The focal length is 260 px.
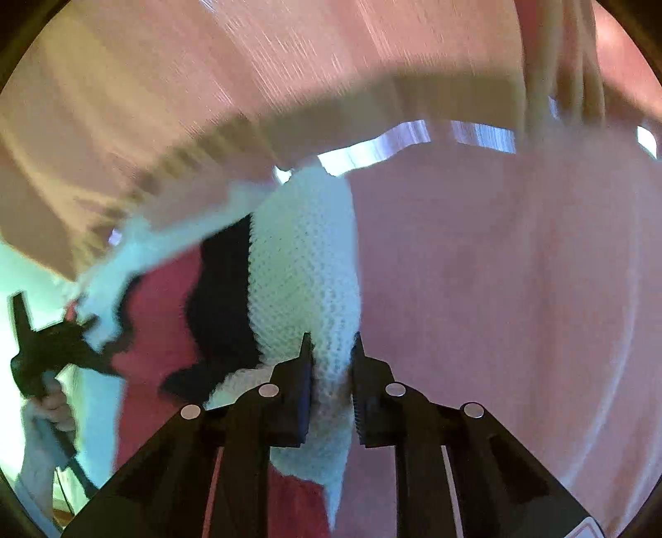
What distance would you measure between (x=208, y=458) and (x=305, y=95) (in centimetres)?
24.3

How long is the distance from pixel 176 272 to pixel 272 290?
0.117m

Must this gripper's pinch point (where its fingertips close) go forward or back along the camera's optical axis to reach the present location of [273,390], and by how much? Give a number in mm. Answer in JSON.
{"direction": "back", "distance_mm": 51}

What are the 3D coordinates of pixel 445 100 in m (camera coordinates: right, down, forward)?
(0.106, -0.171, 0.183)

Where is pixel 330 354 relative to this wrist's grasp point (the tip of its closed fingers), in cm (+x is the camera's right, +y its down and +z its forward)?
(-0.3, -0.5, -2.4)

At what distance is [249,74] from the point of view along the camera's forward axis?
149mm

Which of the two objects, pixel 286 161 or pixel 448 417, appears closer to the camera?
pixel 448 417

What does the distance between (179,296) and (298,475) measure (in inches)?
6.26

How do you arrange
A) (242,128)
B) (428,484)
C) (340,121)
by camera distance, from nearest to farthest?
(428,484), (340,121), (242,128)

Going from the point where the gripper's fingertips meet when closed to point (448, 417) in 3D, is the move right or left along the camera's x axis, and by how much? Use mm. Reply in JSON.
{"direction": "right", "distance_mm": 36}

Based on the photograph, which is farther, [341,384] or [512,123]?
[512,123]

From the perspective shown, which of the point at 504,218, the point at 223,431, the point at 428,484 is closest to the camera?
the point at 428,484

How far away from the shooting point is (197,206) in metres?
0.254

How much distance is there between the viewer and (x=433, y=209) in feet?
0.482

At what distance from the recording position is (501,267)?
11.3cm

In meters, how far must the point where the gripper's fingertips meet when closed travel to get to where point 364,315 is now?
0.023

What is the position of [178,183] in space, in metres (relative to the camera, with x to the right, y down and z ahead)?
(-0.229, -0.142, 0.307)

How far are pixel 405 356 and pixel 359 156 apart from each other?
0.563 ft

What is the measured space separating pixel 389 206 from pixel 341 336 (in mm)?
94

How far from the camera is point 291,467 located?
86 millimetres

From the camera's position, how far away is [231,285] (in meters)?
0.160

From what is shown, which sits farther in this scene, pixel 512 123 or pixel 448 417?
pixel 512 123

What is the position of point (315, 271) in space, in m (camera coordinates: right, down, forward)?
(-0.009, -0.004, 0.127)

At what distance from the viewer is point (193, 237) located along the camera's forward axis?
215 mm

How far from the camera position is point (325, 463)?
0.086 metres

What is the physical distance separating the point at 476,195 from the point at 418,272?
2.75 inches

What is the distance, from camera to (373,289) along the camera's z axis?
0.135m
